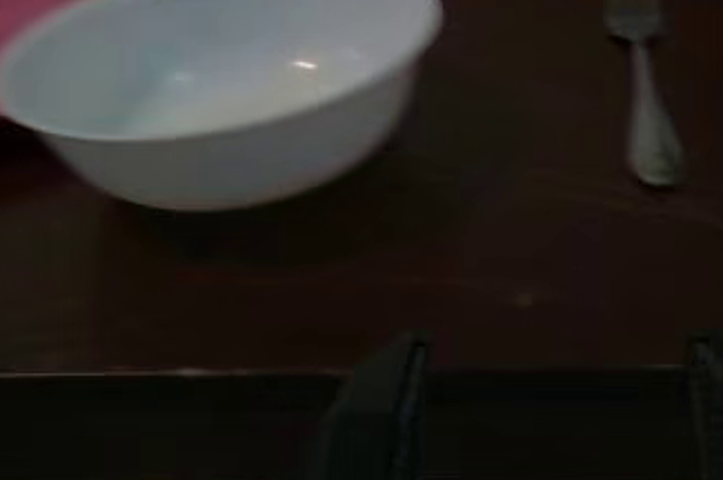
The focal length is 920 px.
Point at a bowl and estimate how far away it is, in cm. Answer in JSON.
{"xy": [214, 72], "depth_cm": 36.2}
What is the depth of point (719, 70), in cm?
37.6
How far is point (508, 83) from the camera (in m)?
0.373
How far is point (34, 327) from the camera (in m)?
0.270
